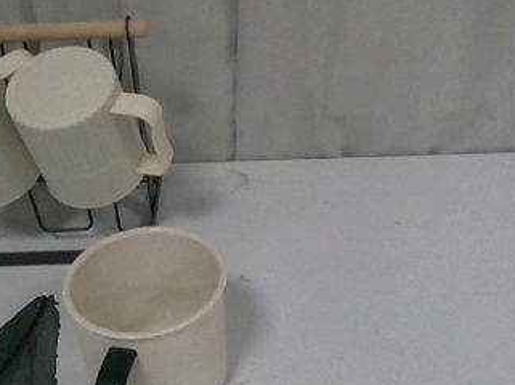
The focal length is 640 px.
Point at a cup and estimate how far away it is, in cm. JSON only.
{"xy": [141, 294], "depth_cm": 42.8}
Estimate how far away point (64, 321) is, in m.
0.45
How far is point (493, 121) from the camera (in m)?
0.60
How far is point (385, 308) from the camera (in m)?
0.46
